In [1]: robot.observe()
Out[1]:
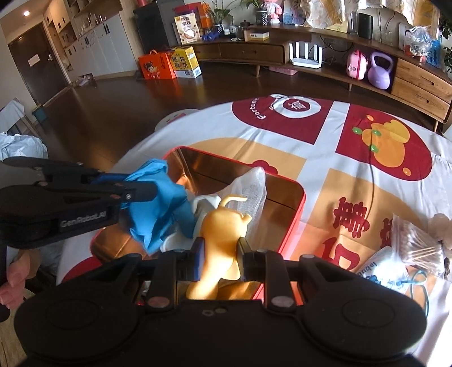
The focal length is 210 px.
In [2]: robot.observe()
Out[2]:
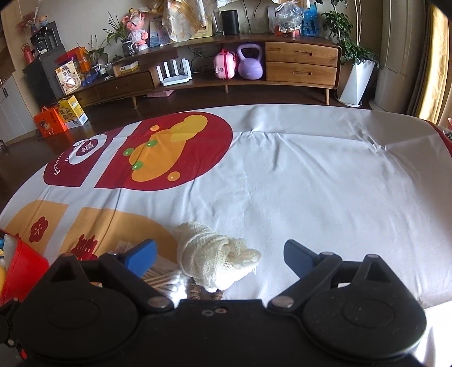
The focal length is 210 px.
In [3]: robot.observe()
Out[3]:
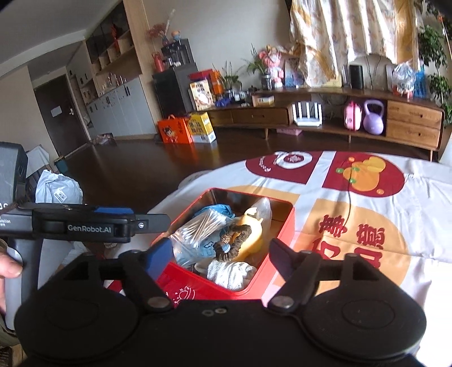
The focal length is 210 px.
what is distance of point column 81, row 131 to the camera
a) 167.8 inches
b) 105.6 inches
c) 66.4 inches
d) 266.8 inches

a

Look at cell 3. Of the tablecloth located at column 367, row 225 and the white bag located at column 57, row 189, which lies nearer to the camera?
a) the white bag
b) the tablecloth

b

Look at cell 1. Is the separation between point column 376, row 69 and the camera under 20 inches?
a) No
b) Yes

a

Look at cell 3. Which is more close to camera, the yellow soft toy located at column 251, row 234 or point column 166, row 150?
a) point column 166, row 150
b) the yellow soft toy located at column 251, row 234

b

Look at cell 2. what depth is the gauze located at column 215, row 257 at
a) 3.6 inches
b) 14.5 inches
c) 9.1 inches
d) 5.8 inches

d

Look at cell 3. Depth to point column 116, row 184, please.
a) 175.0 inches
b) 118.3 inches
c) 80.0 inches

c

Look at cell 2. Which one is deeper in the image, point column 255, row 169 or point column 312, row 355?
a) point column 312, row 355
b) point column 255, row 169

b

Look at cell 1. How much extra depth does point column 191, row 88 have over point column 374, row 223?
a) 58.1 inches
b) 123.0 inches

a

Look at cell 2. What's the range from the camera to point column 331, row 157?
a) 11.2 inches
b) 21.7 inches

a

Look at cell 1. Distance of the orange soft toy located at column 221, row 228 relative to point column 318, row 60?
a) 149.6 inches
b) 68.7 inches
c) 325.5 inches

b

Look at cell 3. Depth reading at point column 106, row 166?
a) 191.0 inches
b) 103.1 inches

b

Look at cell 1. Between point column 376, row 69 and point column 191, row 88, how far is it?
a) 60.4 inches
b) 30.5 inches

a

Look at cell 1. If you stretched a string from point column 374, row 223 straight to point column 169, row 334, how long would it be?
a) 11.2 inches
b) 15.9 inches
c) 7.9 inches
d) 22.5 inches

a

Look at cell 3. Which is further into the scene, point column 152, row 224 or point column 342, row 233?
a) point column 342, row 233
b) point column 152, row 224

a

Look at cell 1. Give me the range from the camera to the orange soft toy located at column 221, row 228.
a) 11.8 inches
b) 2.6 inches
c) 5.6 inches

c

